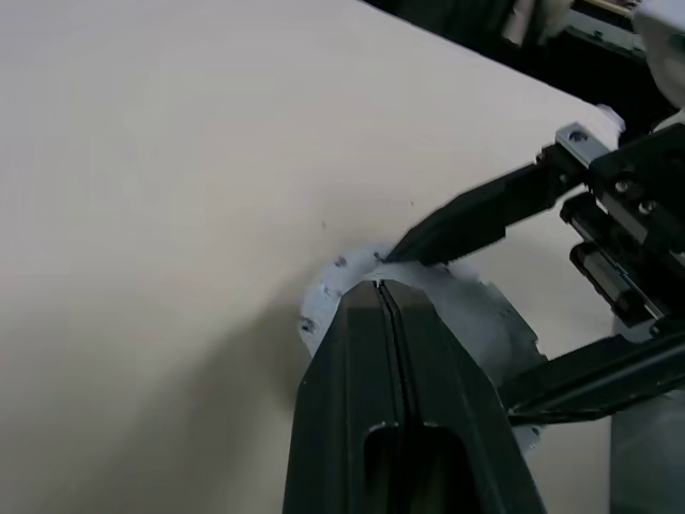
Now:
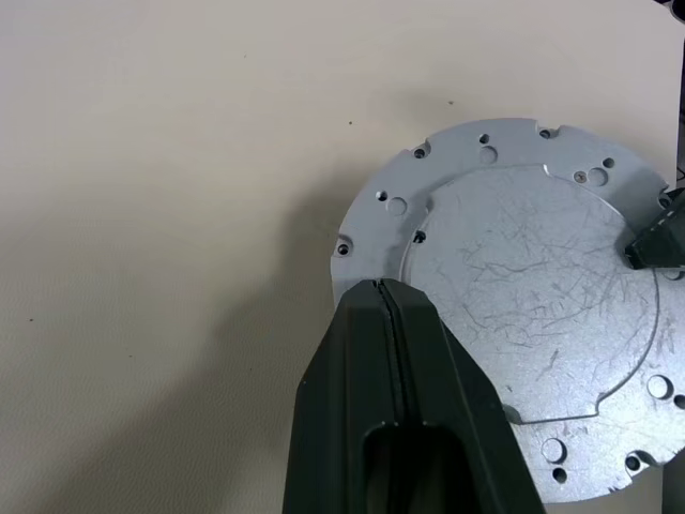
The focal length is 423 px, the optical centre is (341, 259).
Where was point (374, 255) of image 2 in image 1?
hidden
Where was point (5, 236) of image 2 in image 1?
[56, 347]
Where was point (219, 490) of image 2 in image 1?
out of view
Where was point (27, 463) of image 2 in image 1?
out of view
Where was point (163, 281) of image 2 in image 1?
[181, 381]
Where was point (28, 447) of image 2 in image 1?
out of view
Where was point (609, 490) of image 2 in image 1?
out of view
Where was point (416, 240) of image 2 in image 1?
hidden
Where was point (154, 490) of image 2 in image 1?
out of view
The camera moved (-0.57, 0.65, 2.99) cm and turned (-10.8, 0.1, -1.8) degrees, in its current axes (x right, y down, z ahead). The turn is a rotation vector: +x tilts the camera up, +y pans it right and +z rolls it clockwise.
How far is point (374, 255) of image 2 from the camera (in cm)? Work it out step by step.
Match in image 1: hidden, so can't triangulate
Depth ≈ 10.5 cm
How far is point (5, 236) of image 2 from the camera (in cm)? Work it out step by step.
Match in image 1: (56, 347)
Lens distortion: small
Without the rotation = (56, 347) rotated by (10.8, -0.1, 1.8) degrees = (59, 257)
Parallax in x = 59 - 5 = 54 px
Pixels from centre = 59 - 341 = -282 px
Depth = (focal length · move right - pixels from centre · move ahead) / parallax = (423 · (-0.57) - (-282) · 2.99) / 54 = (-241.11 - (-843.18)) / 54 = 602.07 / 54 = 11.1 cm
